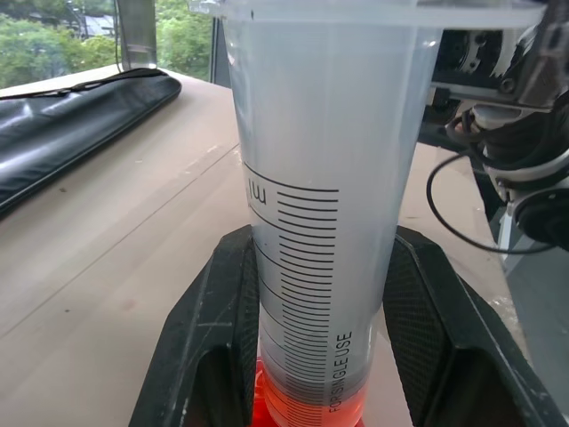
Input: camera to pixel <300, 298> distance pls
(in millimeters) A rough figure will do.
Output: 77 mm
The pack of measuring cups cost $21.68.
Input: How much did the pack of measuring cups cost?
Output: $21.68
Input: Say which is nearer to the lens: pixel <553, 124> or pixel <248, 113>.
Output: pixel <248, 113>
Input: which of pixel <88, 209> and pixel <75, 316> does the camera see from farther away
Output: pixel <88, 209>
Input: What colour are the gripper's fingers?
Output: The gripper's fingers are black.
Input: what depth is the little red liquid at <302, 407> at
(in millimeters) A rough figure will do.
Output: 97 mm
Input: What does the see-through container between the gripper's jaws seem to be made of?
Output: Translucent plastic
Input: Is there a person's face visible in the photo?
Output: No, there is no face visible.
